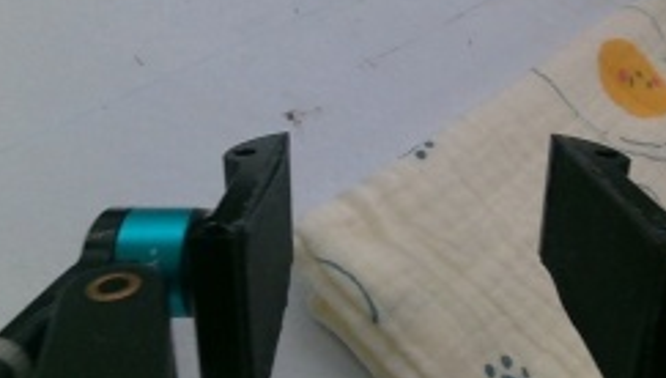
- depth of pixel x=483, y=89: 22cm
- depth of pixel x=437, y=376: 14cm
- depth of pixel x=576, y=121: 21cm
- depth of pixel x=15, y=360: 7cm
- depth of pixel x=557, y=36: 25cm
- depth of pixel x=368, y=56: 23cm
